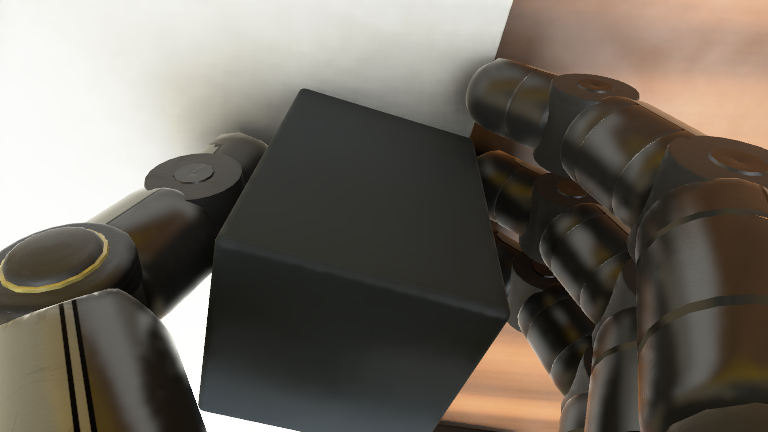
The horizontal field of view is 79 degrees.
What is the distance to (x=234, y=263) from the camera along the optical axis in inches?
3.48

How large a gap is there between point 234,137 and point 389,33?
5.9cm

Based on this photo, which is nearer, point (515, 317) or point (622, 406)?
point (622, 406)

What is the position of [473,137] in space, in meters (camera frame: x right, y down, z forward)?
(0.031, -0.027, 0.160)

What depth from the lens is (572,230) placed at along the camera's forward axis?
4.82 inches

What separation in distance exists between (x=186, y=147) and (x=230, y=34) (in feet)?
0.150

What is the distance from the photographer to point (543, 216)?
13.2 cm

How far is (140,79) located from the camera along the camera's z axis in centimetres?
15.2

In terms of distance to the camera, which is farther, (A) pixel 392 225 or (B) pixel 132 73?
(B) pixel 132 73

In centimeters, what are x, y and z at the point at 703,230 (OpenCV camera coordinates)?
(4.7, 0.2, 6.9)

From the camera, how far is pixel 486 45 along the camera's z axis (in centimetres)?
14.0

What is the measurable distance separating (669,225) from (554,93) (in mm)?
52

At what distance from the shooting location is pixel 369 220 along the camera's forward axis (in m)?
0.103

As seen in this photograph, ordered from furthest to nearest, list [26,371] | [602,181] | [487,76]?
[487,76] > [602,181] > [26,371]

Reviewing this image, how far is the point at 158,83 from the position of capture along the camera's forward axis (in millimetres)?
153

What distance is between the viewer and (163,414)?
73 mm

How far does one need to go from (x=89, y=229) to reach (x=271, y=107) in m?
0.071

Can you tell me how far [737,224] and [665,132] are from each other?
1.35 inches

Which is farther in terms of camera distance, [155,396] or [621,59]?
[621,59]

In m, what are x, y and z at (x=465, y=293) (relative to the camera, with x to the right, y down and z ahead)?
(0.016, 0.016, 0.093)

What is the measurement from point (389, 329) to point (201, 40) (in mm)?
107

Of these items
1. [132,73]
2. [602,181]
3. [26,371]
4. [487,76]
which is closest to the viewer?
[26,371]

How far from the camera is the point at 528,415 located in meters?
0.254
